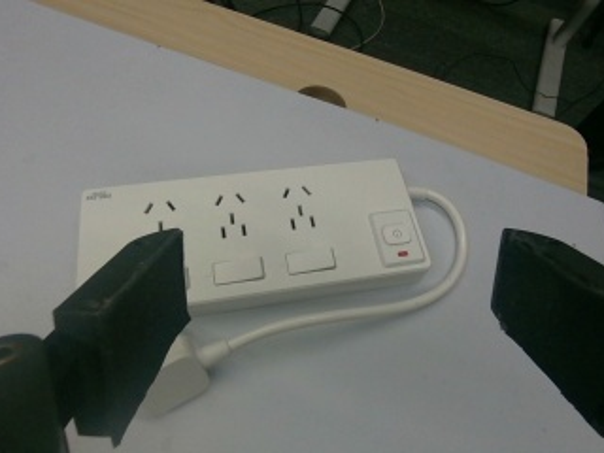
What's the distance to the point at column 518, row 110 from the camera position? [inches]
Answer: 15.4 inches.
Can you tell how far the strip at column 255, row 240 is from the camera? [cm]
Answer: 25.4 centimeters.
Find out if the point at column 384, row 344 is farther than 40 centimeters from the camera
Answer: No.
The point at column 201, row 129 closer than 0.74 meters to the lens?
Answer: Yes.
